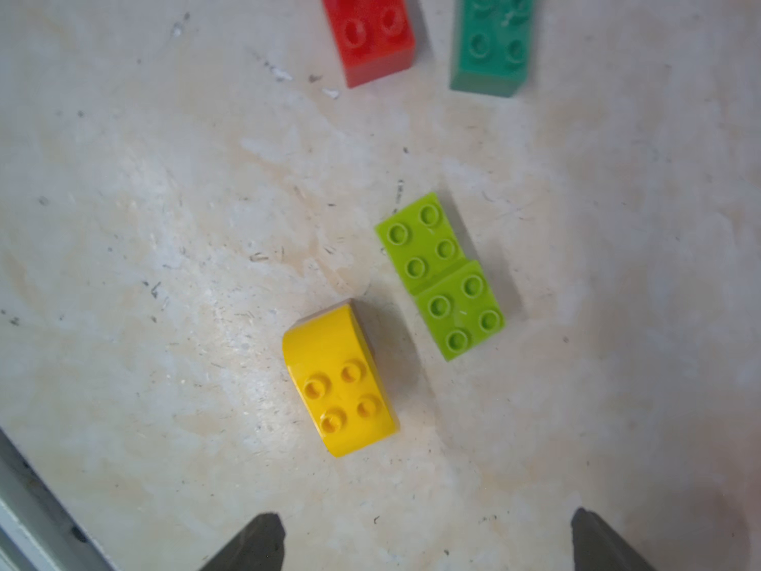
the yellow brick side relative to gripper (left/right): left
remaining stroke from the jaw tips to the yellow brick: 2.5 in
